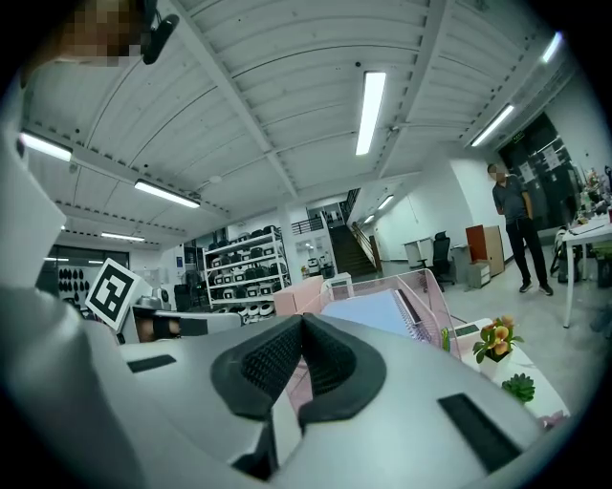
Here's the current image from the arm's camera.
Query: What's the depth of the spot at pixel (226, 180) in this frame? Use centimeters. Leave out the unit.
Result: 237.9
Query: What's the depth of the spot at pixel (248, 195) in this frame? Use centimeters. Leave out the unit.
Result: 310.0
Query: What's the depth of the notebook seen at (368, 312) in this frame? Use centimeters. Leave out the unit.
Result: 28.9
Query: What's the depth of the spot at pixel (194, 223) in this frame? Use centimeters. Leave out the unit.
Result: 364.4
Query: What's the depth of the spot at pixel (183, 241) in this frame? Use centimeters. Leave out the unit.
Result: 423.7
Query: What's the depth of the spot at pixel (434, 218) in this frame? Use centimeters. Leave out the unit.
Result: 276.0
